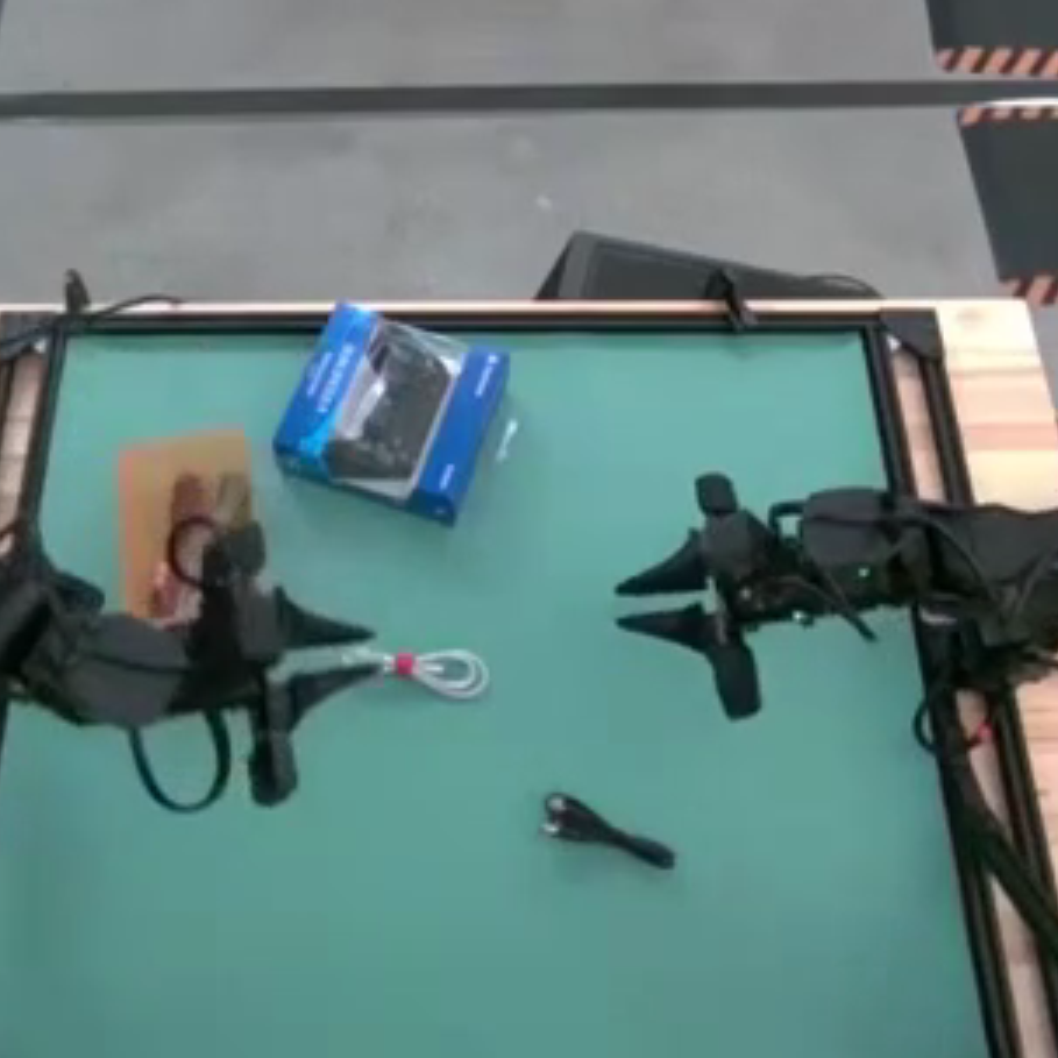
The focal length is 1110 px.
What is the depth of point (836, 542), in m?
0.73
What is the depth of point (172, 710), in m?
0.70
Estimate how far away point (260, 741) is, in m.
0.70
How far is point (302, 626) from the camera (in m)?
0.75
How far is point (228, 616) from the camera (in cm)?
67.9
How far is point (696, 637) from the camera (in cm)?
84.3
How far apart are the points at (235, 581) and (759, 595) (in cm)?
35.2
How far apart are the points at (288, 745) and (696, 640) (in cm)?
32.8
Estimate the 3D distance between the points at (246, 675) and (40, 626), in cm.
13.0
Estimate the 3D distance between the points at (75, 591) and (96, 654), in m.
0.08
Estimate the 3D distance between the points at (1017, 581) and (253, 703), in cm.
52.7
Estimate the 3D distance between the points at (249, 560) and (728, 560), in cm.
32.9
